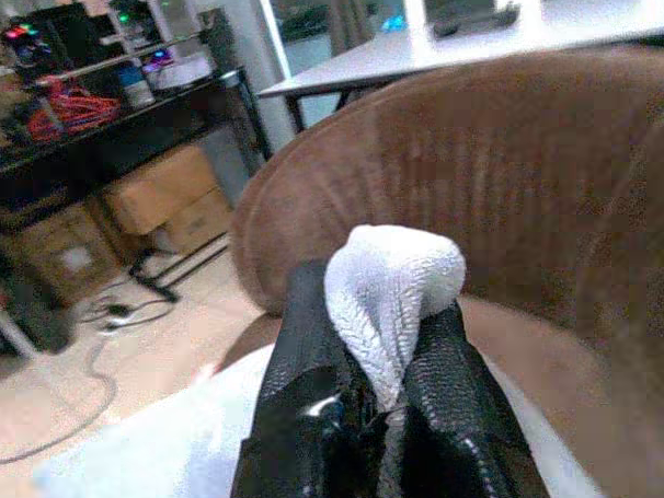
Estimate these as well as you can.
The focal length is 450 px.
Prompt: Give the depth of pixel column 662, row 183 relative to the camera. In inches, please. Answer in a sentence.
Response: The range from the camera to pixel column 662, row 183 is 18.8 inches.

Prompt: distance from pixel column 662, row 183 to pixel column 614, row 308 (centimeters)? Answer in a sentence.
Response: The distance from pixel column 662, row 183 to pixel column 614, row 308 is 15.4 centimeters.

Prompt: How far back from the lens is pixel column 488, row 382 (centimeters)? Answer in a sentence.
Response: In this image, the depth of pixel column 488, row 382 is roughly 6.1 centimeters.

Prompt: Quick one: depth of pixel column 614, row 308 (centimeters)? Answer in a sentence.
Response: Relative to the camera, pixel column 614, row 308 sits at a depth of 53.7 centimeters.

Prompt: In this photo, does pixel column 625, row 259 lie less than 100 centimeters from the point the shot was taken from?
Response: yes

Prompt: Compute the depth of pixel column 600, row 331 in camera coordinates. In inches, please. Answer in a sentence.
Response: Pixel column 600, row 331 is at a depth of 22.6 inches.

